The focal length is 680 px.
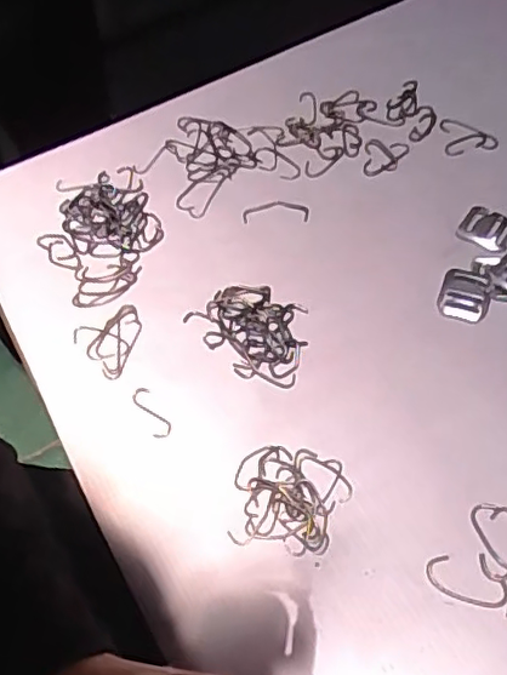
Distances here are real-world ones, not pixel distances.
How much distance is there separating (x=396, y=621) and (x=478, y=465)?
9.7 cm

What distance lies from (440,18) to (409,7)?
0.109ft

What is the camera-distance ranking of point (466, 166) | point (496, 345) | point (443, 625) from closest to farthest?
point (443, 625) → point (496, 345) → point (466, 166)

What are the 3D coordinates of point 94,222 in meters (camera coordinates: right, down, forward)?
(-0.112, -0.081, 0.481)

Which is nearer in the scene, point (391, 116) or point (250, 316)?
point (250, 316)

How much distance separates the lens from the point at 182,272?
45.3 centimetres

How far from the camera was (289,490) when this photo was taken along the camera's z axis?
1.216 ft

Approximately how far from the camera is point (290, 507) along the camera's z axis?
14.39 inches

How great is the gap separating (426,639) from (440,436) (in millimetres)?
109

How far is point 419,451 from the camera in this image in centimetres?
37.8

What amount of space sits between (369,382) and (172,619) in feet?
0.57

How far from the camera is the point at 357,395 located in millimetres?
402

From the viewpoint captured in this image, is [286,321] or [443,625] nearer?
[443,625]

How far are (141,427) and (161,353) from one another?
5.0 cm

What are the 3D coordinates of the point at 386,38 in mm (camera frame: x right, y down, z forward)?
(114, -256, 587)

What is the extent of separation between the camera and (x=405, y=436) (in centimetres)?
38.3

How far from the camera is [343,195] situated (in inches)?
19.26

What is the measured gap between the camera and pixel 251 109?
0.53 m

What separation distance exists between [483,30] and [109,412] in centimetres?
43.7

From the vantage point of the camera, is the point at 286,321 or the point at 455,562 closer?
the point at 455,562

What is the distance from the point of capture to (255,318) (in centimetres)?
42.9

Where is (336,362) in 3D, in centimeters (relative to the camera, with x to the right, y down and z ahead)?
(5.1, 1.6, 41.6)

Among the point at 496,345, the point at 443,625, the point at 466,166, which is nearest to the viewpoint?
the point at 443,625
